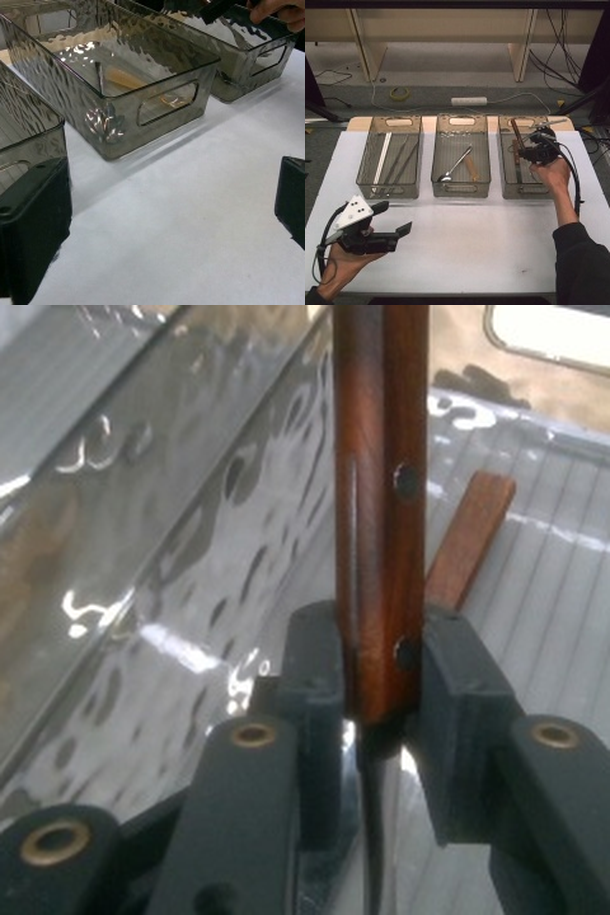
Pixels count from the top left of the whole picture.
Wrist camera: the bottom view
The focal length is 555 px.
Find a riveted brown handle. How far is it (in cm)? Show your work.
Pixel: (377, 471)
Edge pixels: (336, 515), (423, 515)
Size in the image = 423 − 336 = 87 px
True size ≈ 1.3 cm
Distance from the camera = focal length × true size ÷ size in the image = 555 × 1.3 ÷ 87 = 8.3 cm
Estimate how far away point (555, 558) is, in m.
0.199
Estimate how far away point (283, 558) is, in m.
0.205
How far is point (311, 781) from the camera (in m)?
0.074
